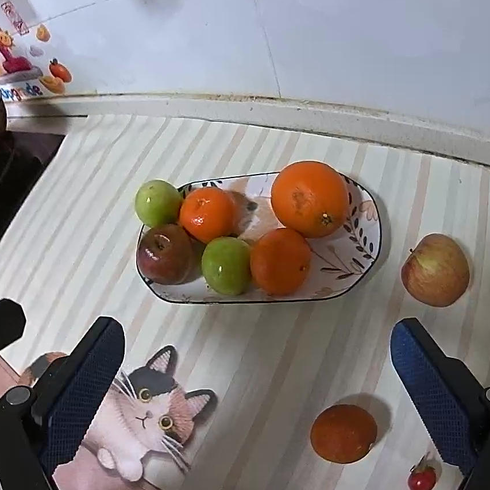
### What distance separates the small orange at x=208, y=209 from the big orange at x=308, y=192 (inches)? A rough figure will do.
approximately 4 in

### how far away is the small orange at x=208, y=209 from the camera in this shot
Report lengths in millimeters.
approximately 375 mm

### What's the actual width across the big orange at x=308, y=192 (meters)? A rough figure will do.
approximately 0.08 m

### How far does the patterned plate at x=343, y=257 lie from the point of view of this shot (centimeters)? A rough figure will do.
approximately 36 cm

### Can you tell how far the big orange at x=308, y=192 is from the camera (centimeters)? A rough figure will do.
approximately 33 cm

